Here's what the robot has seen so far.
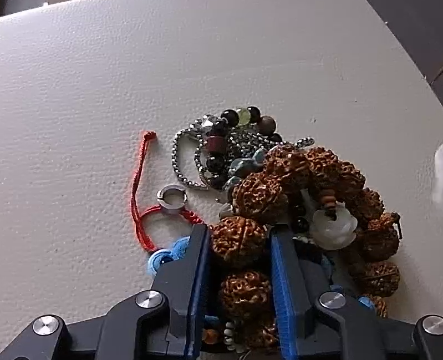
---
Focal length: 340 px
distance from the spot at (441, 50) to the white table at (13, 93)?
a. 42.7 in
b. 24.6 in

b.

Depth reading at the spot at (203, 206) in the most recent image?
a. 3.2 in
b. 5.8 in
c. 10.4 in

b.

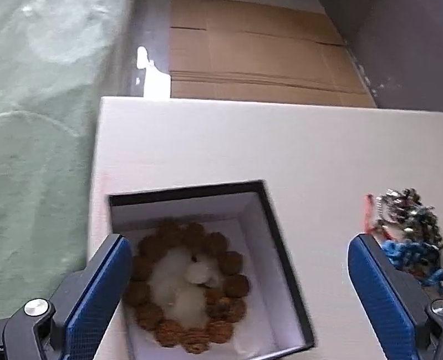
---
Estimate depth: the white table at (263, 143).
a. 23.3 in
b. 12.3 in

b.

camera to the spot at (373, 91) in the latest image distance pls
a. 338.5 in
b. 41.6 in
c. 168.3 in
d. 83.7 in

b.

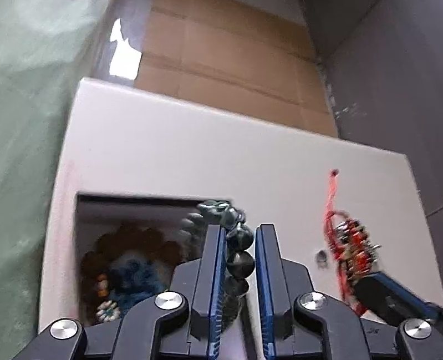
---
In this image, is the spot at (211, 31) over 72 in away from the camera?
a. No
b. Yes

a.

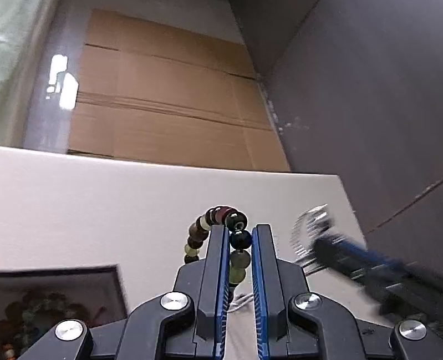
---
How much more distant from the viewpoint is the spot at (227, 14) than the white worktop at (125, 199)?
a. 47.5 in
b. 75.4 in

a.

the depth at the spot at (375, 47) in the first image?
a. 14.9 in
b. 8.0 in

b.

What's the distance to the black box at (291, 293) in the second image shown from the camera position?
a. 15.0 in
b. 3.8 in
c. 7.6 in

c.

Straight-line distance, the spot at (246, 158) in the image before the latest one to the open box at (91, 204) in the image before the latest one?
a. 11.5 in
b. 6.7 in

b.

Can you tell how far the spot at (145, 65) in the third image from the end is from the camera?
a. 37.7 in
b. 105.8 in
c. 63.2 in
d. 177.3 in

a.

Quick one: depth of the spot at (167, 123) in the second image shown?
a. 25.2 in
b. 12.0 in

b.

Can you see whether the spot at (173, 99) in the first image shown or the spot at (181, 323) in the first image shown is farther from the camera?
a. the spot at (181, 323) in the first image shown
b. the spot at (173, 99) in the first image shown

b.

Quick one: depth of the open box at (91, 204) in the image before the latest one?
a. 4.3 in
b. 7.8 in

b.

